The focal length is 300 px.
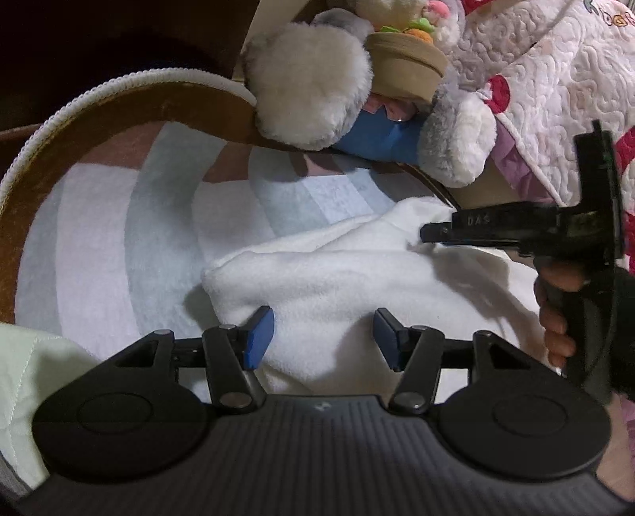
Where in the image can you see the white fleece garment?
(357, 278)

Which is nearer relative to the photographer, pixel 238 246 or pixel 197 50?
pixel 197 50

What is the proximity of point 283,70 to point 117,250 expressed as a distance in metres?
0.183

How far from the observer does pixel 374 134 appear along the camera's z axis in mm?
330

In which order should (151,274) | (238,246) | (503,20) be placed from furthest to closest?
(503,20), (238,246), (151,274)

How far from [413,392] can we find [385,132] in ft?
1.049

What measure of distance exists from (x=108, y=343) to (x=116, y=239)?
70 mm

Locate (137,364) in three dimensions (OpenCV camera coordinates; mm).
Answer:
(-57, 37, 74)

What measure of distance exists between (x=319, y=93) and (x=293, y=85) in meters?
0.022

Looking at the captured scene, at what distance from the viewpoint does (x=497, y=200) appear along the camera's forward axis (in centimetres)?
41.1

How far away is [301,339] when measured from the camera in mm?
138

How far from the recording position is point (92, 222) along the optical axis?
0.146 m

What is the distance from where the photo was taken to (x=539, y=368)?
0.062m

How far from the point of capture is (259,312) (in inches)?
5.10

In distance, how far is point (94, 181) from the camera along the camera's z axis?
139mm

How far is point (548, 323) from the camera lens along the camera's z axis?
15.7cm

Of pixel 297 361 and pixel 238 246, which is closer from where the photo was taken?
pixel 297 361

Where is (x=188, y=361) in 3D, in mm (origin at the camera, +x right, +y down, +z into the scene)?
(-43, 38, 85)
